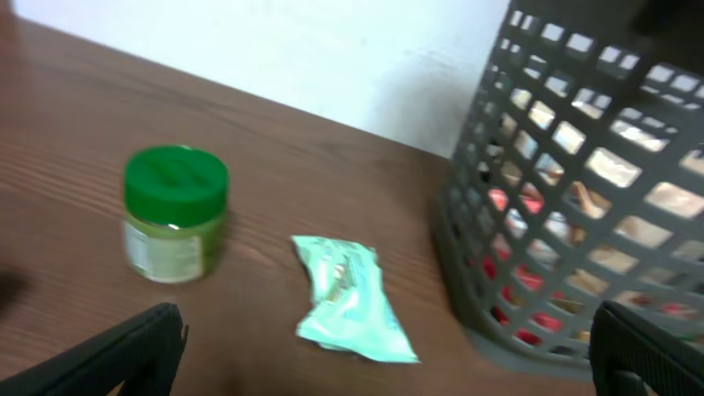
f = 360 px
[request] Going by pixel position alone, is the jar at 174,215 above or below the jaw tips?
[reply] above
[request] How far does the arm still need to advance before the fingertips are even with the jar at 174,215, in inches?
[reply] 5.0 inches
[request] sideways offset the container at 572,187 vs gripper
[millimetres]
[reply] right by 127 millimetres
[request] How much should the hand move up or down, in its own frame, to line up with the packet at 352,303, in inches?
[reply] down by 3.9 inches
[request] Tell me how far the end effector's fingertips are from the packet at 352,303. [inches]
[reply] 6.1 inches
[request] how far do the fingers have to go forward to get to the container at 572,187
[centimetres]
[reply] 11.8 centimetres
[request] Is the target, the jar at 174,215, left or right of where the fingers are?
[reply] left
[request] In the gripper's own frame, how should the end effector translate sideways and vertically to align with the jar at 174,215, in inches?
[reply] left by 4.5 inches, down by 1.4 inches
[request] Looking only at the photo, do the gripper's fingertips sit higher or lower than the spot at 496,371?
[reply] higher
